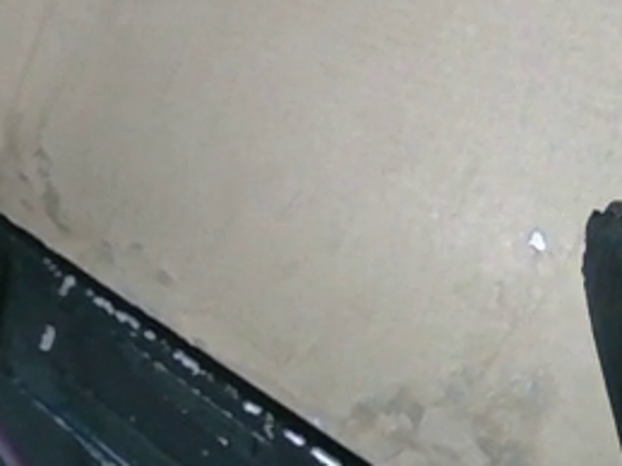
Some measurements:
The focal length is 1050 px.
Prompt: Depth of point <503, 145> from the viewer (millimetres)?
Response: 310 millimetres

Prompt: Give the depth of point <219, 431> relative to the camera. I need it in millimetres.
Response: 402 millimetres

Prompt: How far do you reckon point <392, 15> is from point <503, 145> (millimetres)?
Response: 55 millimetres

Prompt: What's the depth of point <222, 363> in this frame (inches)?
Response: 15.9 inches

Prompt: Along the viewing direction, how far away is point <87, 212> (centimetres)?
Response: 43.8 centimetres

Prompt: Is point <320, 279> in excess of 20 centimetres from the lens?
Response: yes

